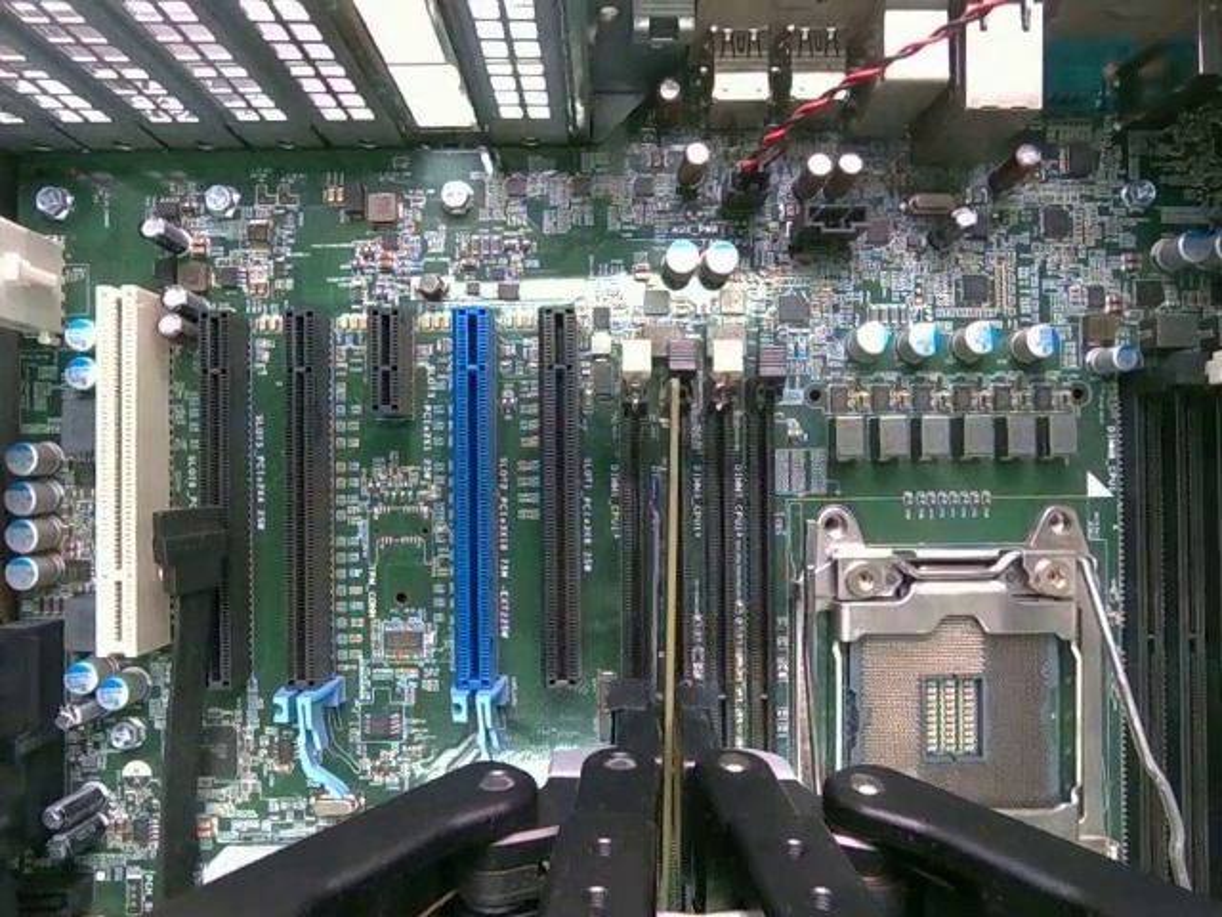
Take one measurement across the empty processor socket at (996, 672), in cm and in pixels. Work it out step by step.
Physical size ~ 6.9 cm
Endpoints: (826, 675), (1101, 671)
Size in the image = sqrt((1101 - 826)**2 + (675 - 671)**2) = 275 px
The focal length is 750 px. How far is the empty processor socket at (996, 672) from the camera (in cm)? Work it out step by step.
Depth = focal length * physical size / size in the image = 750 * 6.9 / 275 = 18.8 cm
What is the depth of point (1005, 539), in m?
0.188
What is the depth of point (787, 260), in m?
0.189
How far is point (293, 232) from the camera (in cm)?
18.8
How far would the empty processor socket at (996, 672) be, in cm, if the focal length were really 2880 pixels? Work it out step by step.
Depth = focal length * physical size / size in the image = 2880 * 6.9 / 275 = 72.3 cm
